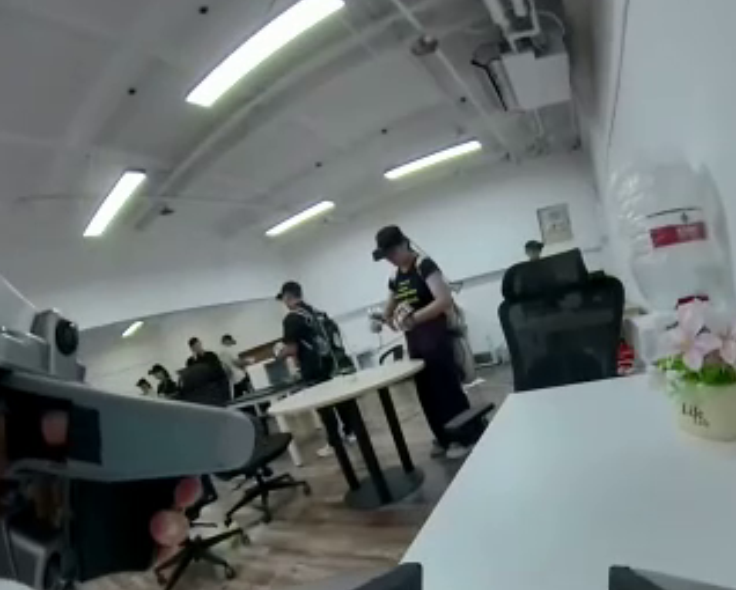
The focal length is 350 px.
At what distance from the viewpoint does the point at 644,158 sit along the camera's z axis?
2.811 feet

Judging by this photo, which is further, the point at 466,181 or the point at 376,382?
the point at 466,181

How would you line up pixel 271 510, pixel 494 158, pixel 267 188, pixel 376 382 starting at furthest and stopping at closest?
pixel 267 188 → pixel 494 158 → pixel 271 510 → pixel 376 382

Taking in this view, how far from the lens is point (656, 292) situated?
83.2cm

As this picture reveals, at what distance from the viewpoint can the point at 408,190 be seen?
5899 millimetres

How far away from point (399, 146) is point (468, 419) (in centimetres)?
470.9

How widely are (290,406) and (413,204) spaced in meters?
4.509

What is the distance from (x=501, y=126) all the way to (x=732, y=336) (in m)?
4.710

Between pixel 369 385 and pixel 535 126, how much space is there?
4.162 metres

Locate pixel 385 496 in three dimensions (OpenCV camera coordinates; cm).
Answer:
(3.6, 123.1, 199.8)

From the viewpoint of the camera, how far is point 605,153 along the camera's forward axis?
2.922m

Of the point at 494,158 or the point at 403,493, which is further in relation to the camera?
the point at 494,158

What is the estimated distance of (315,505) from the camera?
2.285 m

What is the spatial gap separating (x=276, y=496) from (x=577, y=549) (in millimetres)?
2985

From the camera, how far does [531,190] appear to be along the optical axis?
195.05 inches

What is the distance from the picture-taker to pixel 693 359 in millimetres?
265

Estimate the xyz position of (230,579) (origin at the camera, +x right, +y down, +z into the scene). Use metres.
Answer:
(-0.909, 1.456, 1.631)

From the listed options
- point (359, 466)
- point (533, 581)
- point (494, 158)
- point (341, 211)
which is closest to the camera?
point (533, 581)

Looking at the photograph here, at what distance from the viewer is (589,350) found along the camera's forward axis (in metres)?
1.074

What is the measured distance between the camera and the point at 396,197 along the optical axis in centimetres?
597.9

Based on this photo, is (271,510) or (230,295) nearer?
(271,510)

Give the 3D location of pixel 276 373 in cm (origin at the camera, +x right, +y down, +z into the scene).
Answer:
(-96.3, 76.9, 376.1)

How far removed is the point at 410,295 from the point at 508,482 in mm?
1925
